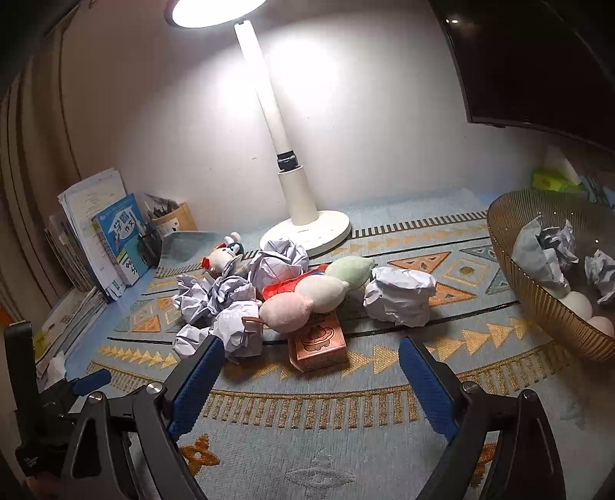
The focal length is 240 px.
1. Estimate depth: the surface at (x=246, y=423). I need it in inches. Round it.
6 in
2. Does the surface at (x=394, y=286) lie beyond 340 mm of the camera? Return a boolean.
false
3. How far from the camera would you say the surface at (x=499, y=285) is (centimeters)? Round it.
19 cm
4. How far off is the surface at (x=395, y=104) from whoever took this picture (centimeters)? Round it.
33 cm
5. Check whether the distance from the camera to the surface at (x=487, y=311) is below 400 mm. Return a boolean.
true
